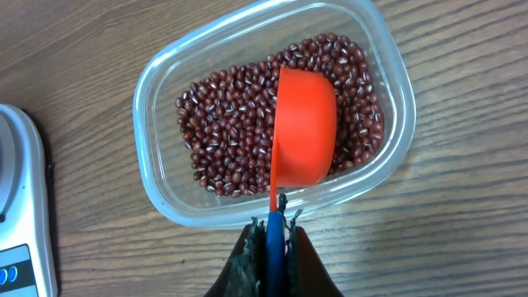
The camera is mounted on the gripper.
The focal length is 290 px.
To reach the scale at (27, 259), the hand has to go left.
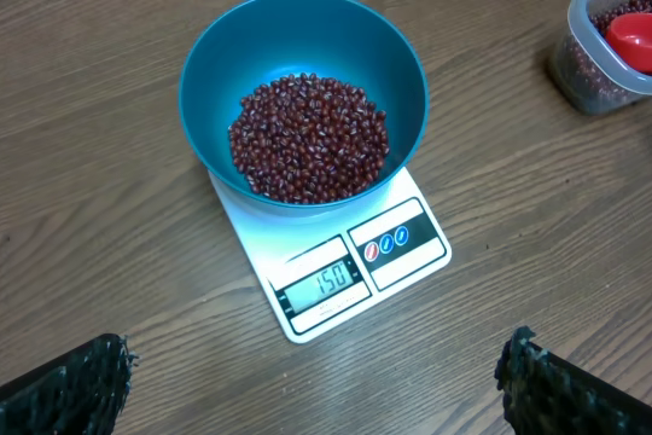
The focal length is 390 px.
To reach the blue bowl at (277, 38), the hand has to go left.
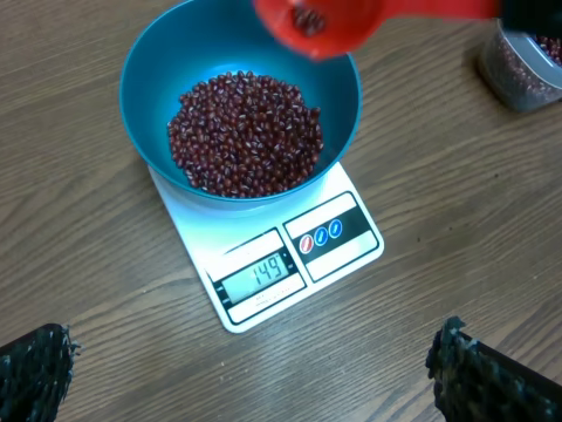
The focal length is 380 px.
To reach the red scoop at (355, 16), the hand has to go right.
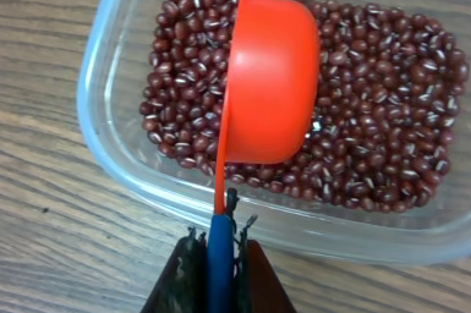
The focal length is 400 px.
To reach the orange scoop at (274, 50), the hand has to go right.
